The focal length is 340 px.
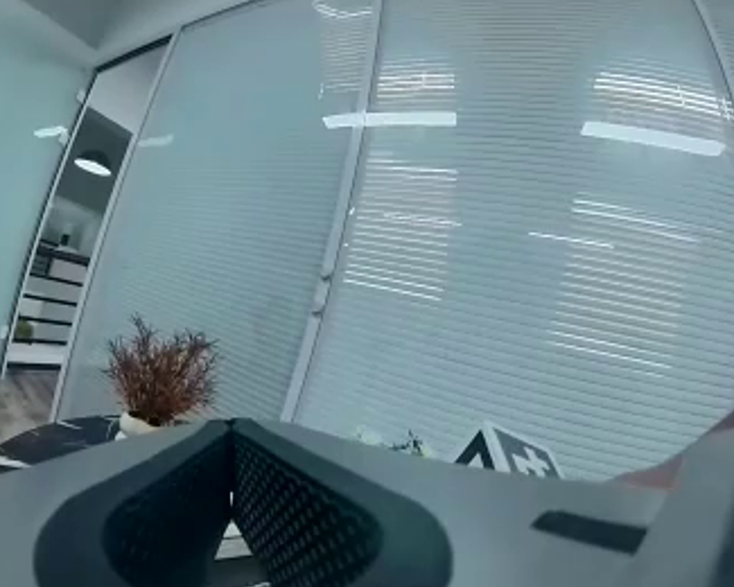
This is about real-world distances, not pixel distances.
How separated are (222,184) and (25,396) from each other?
1936mm

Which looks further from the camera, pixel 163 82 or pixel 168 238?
pixel 163 82

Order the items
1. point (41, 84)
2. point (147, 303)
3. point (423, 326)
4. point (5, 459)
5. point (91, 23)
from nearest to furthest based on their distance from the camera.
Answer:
point (5, 459), point (423, 326), point (147, 303), point (41, 84), point (91, 23)

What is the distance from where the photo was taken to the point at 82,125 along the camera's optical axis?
5.269 ft

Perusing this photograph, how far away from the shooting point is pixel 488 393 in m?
0.804

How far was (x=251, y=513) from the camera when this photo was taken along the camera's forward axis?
9.3cm

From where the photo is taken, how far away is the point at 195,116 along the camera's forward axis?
114.6cm

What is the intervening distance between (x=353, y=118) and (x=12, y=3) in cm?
227.3

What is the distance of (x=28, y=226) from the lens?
1385 mm

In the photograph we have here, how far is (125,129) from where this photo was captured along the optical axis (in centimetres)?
189.1

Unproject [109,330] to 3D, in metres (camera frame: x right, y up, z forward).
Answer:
(-0.998, -0.177, 1.097)

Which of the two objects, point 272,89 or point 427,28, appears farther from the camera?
point 272,89

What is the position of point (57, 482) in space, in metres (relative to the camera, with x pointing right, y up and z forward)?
(-0.065, -0.047, 0.052)

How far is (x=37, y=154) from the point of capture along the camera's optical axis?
52.03 inches

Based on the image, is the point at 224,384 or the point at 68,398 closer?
the point at 224,384

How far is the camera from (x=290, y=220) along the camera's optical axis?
0.978 m

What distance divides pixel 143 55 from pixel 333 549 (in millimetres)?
2361

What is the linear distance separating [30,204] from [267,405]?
2012mm

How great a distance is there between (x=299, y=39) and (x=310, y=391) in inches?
47.89

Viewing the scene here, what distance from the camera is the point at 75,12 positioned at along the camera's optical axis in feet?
4.108

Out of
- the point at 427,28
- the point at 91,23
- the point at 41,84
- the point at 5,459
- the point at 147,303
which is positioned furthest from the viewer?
the point at 91,23

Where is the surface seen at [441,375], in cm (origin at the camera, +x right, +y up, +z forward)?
(17.5, -18.8, 83.2)

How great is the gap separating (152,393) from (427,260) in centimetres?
67.9
